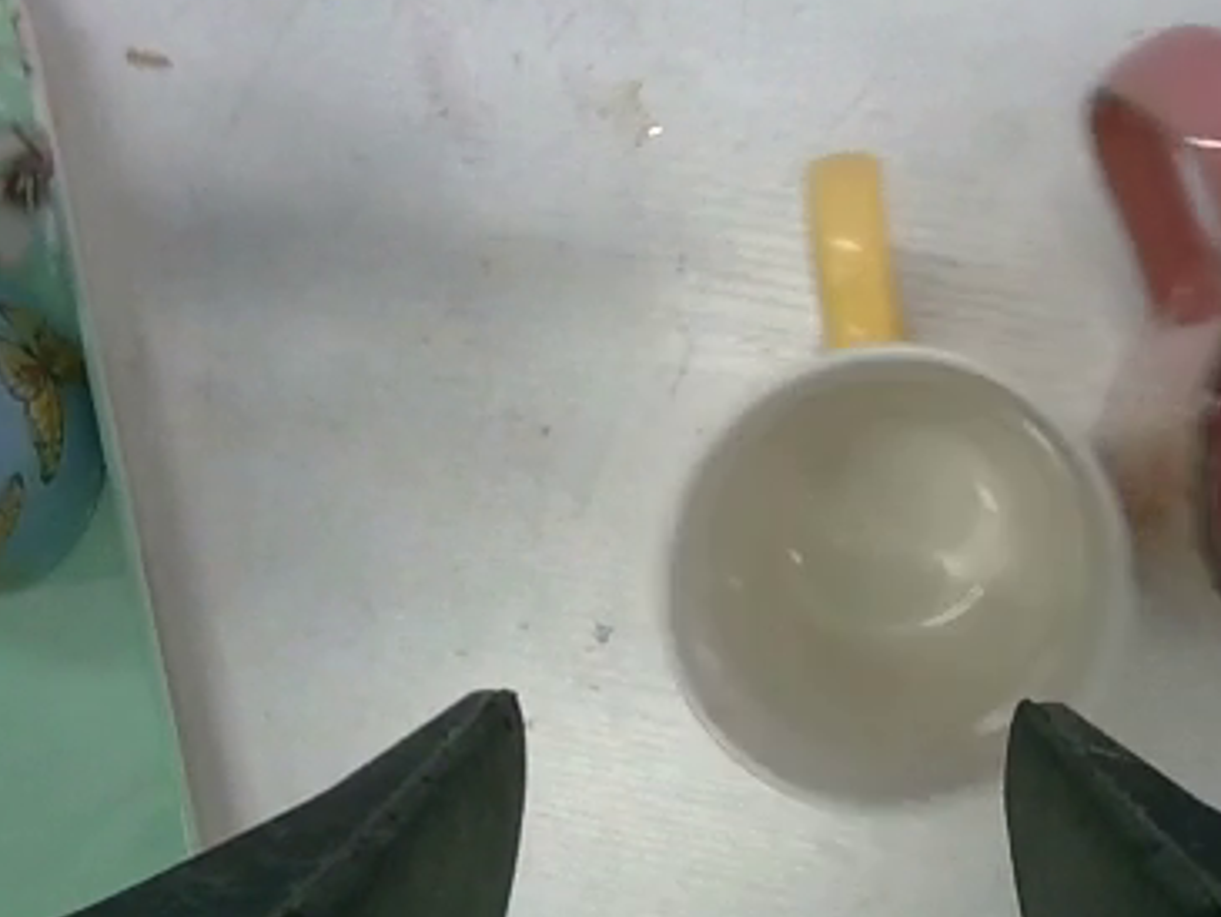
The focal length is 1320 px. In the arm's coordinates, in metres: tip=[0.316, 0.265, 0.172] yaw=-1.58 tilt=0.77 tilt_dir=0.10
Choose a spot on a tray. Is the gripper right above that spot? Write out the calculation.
Tray: at (18, 794)
Spot straight below the gripper: (849, 566)
Gap right in the image ~ -0.218 m
Gap up in the image ~ -0.064 m
Image right, in the arm's axes = (cos(yaw), sin(yaw)) = (cos(-1.58), sin(-1.58)) = (-0.009, -1.000)
Image up, in the arm's axes = (-sin(yaw), cos(yaw)) = (1.000, -0.009)
Move = gap right * image right + gap up * image up = -0.218 * (-0.009, -1.000) + (-0.064) * (1.000, -0.009) = (-0.062, 0.219) m
Goal = tip + move = (0.316, 0.265) + (-0.062, 0.219) = (0.254, 0.484) m
Distance to move = sqrt((-0.062)**2 + 0.219**2) = 0.228 m
Lined up (within 0.02 m)? 0.228 >= 0.02, so no
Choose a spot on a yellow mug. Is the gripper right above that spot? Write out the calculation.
Yellow mug: at (898, 543)
Spot straight below the gripper: (849, 566)
Gap right in the image ~ 0.012 m
Gap up in the image ~ 0.005 m
Image right, in the arm's axes = (cos(yaw), sin(yaw)) = (cos(-1.58), sin(-1.58)) = (-0.009, -1.000)
Image up, in the arm's axes = (-sin(yaw), cos(yaw)) = (1.000, -0.009)
Move = gap right * image right + gap up * image up = 0.012 * (-0.009, -1.000) + 0.005 * (1.000, -0.009) = (0.005, -0.012) m
Goal = tip + move = (0.316, 0.265) + (0.005, -0.012) = (0.321, 0.253) m
Distance to move = sqrt(0.005**2 + (-0.012)**2) = 0.013 m
Lined up (within 0.02 m)? 0.013 < 0.02, so yes
